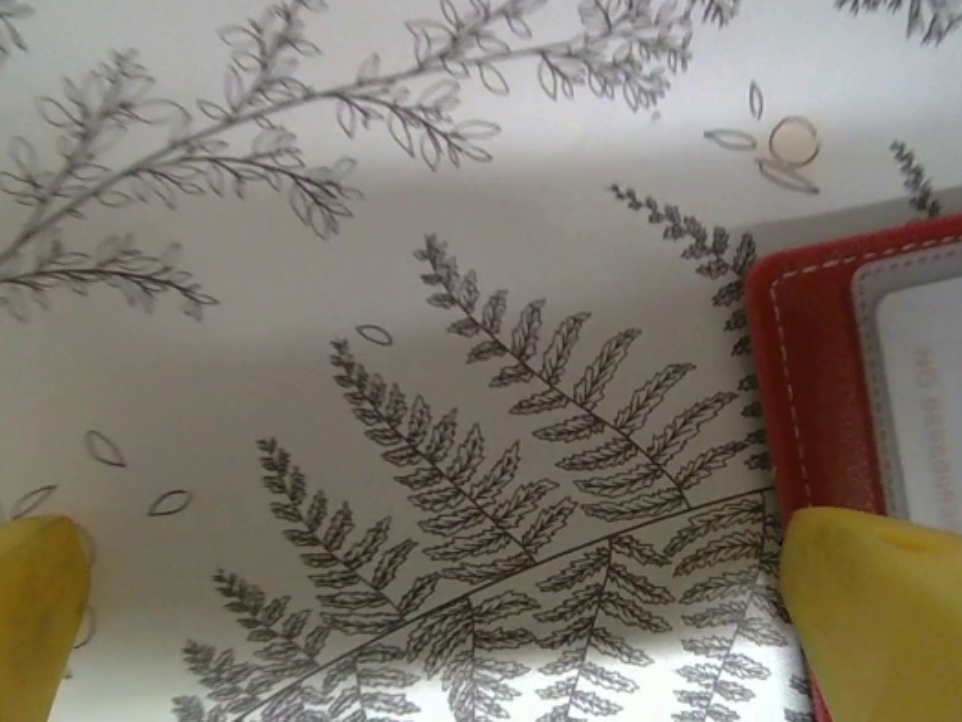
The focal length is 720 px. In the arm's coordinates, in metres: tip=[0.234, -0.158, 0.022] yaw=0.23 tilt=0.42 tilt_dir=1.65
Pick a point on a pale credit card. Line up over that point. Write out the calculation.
Pale credit card: pixel (940, 328)
Where the gripper would land: (431, 511)
Gap right in the picture ~ 0.074 m
Gap up in the picture ~ 0.026 m
Picture right, in the arm's axes = (cos(yaw), sin(yaw)) = (cos(0.23), sin(0.23)) = (0.974, 0.228)
Picture up, in the arm's axes = (-sin(yaw), cos(yaw)) = (-0.228, 0.974)
Move = gap right * picture right + gap up * picture up = 0.074 * (0.974, 0.228) + 0.026 * (-0.228, 0.974) = (0.066, 0.042) m
Target = tip + move = (0.234, -0.158) + (0.066, 0.042) = (0.300, -0.116) m
Length of the move = sqrt(0.066**2 + 0.042**2) = 0.078 m
Lined up already (within 0.02 m)? 0.078 >= 0.02, so no
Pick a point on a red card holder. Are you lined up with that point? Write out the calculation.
Red card holder: pixel (807, 345)
Where the gripper would land: (431, 511)
Gap right in the picture ~ 0.053 m
Gap up in the picture ~ 0.025 m
Picture right, in the arm's axes = (cos(yaw), sin(yaw)) = (cos(0.23), sin(0.23)) = (0.974, 0.228)
Picture up, in the arm's axes = (-sin(yaw), cos(yaw)) = (-0.228, 0.974)
Move = gap right * picture right + gap up * picture up = 0.053 * (0.974, 0.228) + 0.025 * (-0.228, 0.974) = (0.046, 0.036) m
Target = tip + move = (0.234, -0.158) + (0.046, 0.036) = (0.280, -0.122) m
Length of the move = sqrt(0.046**2 + 0.036**2) = 0.058 m
Lined up (within 0.02 m)? 0.058 >= 0.02, so no
